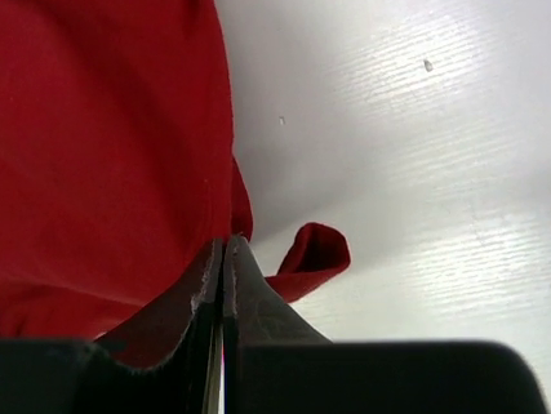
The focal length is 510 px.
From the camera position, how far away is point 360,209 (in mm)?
315

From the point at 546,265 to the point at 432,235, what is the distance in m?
0.06

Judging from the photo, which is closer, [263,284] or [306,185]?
[263,284]

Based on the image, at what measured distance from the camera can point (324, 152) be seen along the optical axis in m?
0.31

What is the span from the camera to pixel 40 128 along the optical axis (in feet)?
1.07

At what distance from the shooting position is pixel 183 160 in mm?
322

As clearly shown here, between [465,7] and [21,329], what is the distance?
361 millimetres

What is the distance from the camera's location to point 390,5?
0.962 ft

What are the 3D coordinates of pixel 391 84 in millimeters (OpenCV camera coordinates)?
(68, -72, 300)

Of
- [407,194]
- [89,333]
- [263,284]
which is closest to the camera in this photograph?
[263,284]

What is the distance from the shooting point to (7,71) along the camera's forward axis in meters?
0.32

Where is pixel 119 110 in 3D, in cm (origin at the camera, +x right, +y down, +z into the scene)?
(-9.9, -6.1, 31.5)

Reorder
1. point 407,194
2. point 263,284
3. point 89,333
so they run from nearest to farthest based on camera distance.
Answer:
point 263,284 < point 407,194 < point 89,333

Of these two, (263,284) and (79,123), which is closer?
(263,284)

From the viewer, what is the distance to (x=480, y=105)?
0.29 meters

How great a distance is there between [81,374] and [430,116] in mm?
289

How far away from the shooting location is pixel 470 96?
29.4 centimetres

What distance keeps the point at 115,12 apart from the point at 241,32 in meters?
0.08

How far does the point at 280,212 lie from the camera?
323 mm

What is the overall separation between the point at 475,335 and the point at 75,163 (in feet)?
0.89

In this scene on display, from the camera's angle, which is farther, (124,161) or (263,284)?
(124,161)

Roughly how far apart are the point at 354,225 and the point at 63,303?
0.21m

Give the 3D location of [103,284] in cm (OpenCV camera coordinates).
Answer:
(-11.3, 5.1, 33.2)
